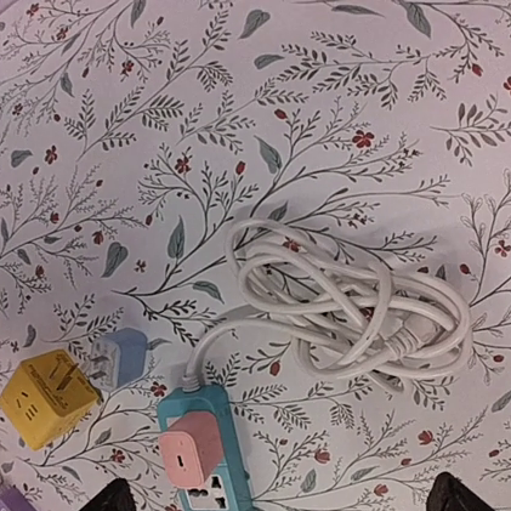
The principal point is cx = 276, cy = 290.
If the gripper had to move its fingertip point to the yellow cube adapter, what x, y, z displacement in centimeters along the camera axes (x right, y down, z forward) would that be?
-18.5, 3.4, 19.2
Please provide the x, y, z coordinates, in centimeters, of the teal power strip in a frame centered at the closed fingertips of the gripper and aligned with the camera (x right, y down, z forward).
-4.1, 12.1, 20.0
